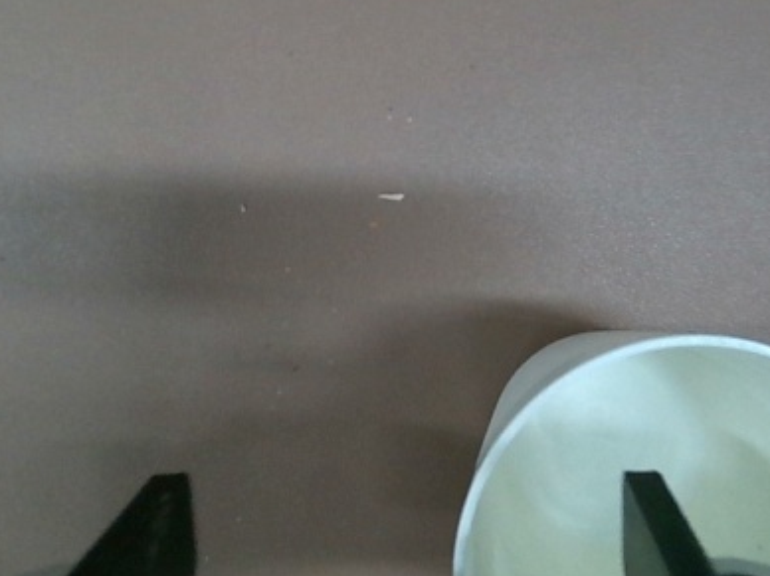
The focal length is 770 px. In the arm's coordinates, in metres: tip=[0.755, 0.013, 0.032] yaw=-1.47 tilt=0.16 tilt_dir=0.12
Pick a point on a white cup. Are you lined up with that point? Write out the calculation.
White cup: at (699, 501)
Going straight down, the gripper lands at: (413, 446)
Error right in the image ≈ 0.073 m
Error up in the image ≈ -0.014 m
Image right, in the arm's axes = (cos(yaw), sin(yaw)) = (cos(-1.47), sin(-1.47)) = (0.101, -0.995)
Image up, in the arm's axes = (-sin(yaw), cos(yaw)) = (0.995, 0.101)
Move = error right * image right + error up * image up = 0.073 * (0.101, -0.995) + (-0.014) * (0.995, 0.101) = (-0.007, -0.074) m
Goal = tip + move = (0.755, 0.013) + (-0.007, -0.074) = (0.748, -0.061) m
Length of the move = sqrt((-0.007)^2 + (-0.074)^2) = 0.074 m
Lined up (within 0.02 m)? 0.074 >= 0.02, so no
